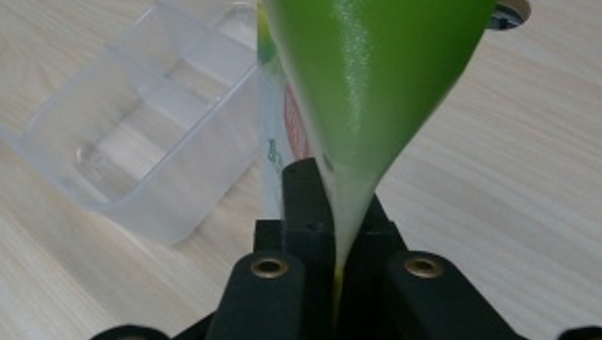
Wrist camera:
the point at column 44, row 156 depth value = 318 mm
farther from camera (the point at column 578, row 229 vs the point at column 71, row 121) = the point at column 71, row 121
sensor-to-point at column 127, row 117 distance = 361 mm
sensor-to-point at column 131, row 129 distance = 355 mm
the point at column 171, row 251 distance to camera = 301 mm
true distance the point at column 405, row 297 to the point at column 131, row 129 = 330 mm
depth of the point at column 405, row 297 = 67 mm
